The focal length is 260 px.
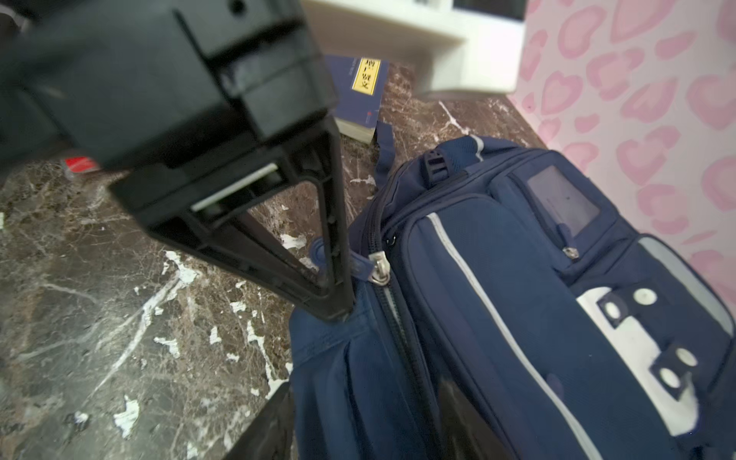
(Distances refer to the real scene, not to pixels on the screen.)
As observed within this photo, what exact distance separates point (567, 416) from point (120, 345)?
0.939ft

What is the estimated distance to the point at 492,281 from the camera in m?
0.198

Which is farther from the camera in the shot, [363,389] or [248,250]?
[363,389]

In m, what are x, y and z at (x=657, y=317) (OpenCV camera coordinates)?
(0.279, 0.077, 0.245)

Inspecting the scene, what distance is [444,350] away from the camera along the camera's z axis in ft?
0.482

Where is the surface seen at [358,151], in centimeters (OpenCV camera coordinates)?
(-0.8, -9.2, 32.3)

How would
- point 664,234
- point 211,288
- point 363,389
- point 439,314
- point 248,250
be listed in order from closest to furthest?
point 248,250 → point 363,389 → point 439,314 → point 211,288 → point 664,234

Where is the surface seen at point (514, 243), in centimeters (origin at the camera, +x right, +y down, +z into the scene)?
(13.1, 1.1, 22.6)

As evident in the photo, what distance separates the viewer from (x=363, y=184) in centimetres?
29.9

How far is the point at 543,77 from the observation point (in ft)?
1.695

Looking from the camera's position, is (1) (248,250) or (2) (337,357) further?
(2) (337,357)

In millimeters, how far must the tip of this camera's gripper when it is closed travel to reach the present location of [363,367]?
39

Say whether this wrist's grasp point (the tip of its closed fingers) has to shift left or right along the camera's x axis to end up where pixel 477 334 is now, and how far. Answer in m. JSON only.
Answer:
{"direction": "right", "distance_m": 0.072}

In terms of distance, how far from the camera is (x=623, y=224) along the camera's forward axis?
0.319 metres

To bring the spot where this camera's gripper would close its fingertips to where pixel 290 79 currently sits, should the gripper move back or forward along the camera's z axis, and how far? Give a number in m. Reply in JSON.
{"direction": "back", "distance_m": 0.043}

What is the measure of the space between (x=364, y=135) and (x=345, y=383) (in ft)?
0.890

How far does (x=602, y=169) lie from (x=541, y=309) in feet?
1.333

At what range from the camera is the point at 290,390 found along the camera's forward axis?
0.086 meters

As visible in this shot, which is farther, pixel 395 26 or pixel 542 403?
pixel 542 403

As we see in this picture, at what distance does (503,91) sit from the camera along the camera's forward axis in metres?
0.089

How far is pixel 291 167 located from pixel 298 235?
170 millimetres

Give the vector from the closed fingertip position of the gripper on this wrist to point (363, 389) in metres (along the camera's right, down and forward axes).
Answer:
(0.000, 0.023, 0.033)

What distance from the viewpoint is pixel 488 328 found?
172 mm

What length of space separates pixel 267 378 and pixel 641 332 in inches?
12.82

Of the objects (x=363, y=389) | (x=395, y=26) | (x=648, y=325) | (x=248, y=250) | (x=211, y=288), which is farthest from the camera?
(x=648, y=325)

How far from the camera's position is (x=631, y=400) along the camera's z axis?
0.618 feet

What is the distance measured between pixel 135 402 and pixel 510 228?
29.9 centimetres
